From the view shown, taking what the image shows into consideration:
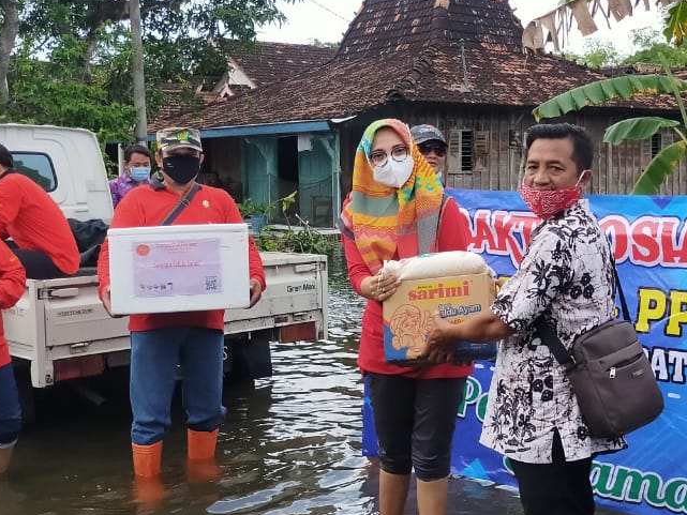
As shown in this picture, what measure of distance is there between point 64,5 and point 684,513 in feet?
49.9

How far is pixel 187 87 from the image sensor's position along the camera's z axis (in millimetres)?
20125

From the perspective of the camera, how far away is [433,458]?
420 cm

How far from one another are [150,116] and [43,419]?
14.8m

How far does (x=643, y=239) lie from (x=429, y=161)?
1109mm

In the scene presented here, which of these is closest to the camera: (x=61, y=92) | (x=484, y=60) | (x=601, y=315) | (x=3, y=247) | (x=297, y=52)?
(x=601, y=315)

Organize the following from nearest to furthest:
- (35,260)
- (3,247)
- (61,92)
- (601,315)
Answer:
(601,315) → (3,247) → (35,260) → (61,92)

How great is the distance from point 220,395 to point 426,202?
78.9 inches

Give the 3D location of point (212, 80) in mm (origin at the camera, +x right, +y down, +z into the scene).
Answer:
(-3297, -4523, 24631)

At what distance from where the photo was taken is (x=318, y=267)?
7.35 metres

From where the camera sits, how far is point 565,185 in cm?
311

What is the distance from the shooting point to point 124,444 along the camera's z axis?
21.2 feet

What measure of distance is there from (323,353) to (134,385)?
4321 millimetres

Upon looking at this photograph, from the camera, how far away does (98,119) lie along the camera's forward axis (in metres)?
16.6

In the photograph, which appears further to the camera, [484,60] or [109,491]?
[484,60]

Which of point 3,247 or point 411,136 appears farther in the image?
point 3,247

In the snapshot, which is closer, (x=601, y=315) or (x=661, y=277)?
(x=601, y=315)

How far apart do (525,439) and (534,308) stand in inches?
17.7

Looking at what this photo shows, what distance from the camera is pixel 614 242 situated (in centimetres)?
458

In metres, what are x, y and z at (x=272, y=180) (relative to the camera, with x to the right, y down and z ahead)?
(-1.69, -1.88, 23.33)

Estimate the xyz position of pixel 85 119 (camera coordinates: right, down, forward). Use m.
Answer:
(-4.33, -2.35, 16.57)

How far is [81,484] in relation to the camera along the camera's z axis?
18.5ft

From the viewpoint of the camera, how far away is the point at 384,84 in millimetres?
19768
